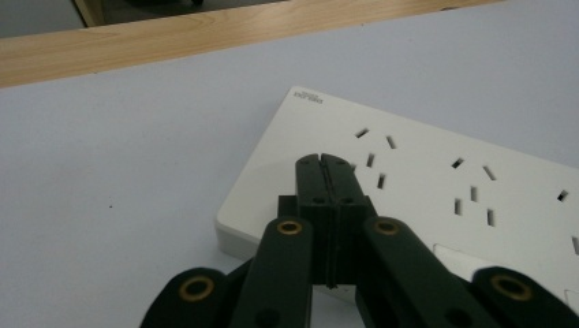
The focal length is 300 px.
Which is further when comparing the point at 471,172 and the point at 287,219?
the point at 471,172

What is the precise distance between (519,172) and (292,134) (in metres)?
0.102

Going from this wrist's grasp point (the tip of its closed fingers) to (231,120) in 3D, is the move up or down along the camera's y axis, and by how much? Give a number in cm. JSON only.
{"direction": "up", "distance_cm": 3.2}

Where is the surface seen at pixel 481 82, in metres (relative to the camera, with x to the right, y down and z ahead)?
(0.137, -0.058, 0.211)

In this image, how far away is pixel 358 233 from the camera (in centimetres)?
7.7

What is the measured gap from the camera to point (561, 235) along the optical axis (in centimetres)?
11.4

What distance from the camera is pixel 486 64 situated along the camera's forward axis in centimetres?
22.5

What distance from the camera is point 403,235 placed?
0.228 ft

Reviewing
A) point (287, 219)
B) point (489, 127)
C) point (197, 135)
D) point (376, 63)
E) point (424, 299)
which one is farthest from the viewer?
point (376, 63)

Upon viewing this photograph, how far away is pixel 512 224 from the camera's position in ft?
0.377

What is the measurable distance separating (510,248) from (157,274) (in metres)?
0.135

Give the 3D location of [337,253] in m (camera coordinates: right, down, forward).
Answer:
(0.013, 0.024, 0.079)

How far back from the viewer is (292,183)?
11.6 centimetres

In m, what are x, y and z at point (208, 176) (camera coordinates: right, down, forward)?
(-0.040, 0.006, 0.147)

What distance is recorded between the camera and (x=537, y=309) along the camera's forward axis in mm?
52

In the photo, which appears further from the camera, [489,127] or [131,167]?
[489,127]

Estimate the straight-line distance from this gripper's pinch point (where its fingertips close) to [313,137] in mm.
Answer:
29

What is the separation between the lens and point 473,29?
256 millimetres

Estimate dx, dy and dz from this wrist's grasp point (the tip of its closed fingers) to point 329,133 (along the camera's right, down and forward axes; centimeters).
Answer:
(0.9, -2.2, 2.3)

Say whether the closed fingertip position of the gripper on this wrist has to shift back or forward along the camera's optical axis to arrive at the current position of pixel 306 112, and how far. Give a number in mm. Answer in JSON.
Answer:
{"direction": "forward", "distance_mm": 30}

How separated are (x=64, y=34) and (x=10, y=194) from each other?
0.174 metres

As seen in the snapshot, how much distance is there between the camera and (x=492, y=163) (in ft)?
0.435

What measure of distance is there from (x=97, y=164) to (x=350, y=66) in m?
0.168

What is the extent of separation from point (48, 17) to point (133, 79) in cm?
117.7

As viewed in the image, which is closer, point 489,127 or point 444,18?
point 489,127

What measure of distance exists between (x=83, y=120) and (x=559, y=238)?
0.229m

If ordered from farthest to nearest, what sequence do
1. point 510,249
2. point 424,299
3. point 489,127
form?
point 489,127 > point 510,249 > point 424,299
